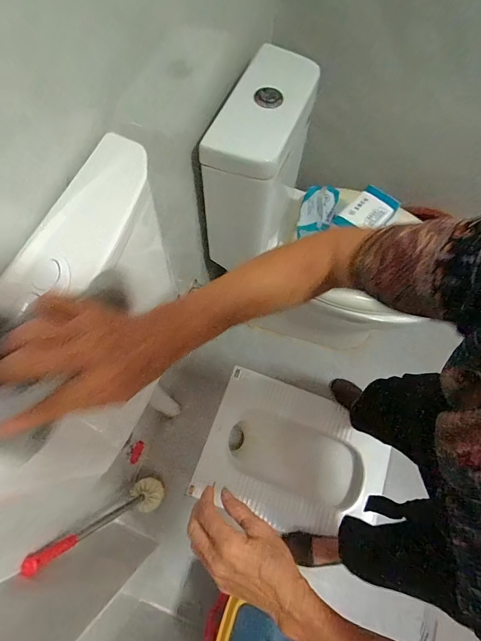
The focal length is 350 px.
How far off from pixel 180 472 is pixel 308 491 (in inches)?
16.02

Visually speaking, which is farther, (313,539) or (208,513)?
(313,539)

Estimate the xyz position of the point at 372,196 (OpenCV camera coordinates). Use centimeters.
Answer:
(31.4, -29.3, 83.2)

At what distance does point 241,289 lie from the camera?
1.090 feet

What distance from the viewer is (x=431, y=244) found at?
257 mm

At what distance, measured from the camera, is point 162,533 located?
1040 millimetres

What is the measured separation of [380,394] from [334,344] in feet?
1.415

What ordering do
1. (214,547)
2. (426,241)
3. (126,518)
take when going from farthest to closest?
(126,518), (214,547), (426,241)

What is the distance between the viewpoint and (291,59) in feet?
2.380

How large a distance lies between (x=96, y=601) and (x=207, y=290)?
727 millimetres

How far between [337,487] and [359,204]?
851mm

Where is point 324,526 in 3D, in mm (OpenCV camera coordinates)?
(248, 610, 1038)

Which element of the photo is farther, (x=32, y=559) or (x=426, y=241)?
(x=32, y=559)

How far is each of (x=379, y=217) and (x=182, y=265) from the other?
0.504 m

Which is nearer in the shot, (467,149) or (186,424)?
(467,149)

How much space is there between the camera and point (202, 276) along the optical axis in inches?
38.79

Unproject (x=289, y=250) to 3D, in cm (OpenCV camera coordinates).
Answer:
(4.9, -7.0, 35.0)

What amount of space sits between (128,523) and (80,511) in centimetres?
27.2

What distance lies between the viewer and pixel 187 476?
1.100 metres

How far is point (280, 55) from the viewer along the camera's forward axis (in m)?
0.725

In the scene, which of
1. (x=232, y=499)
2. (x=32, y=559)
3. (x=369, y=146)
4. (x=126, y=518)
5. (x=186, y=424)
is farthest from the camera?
(x=186, y=424)

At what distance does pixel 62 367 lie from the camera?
0.240 metres

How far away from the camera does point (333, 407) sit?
1.193 m
